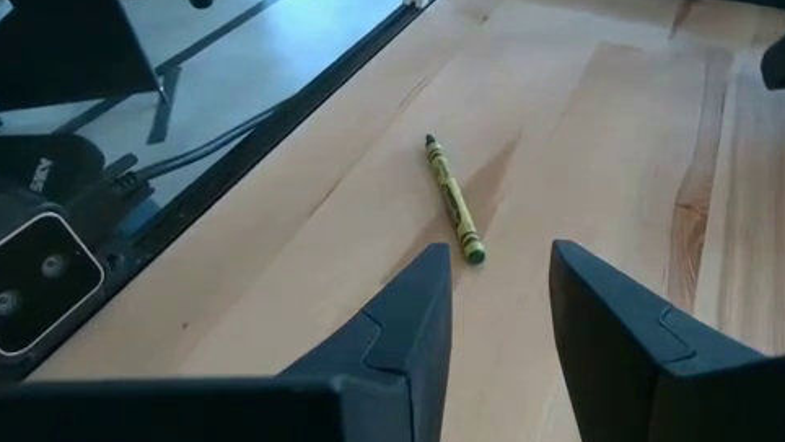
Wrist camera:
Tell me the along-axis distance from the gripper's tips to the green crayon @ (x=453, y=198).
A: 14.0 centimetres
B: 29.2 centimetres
A: 14.0 centimetres
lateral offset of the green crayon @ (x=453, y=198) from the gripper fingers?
Left by 0.8 centimetres
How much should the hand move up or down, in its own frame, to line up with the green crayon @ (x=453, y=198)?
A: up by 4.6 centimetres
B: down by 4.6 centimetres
B: down by 4.6 centimetres
